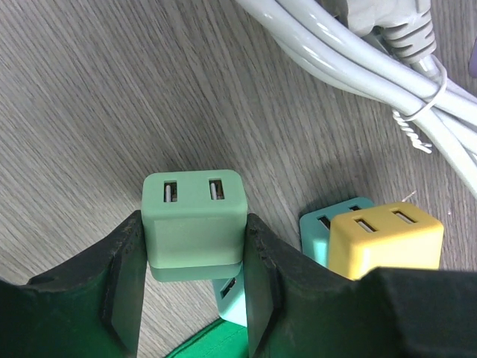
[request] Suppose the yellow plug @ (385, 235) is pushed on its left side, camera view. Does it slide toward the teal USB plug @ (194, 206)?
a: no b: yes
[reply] a
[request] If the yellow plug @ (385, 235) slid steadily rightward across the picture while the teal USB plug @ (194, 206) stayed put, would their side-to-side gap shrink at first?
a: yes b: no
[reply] b
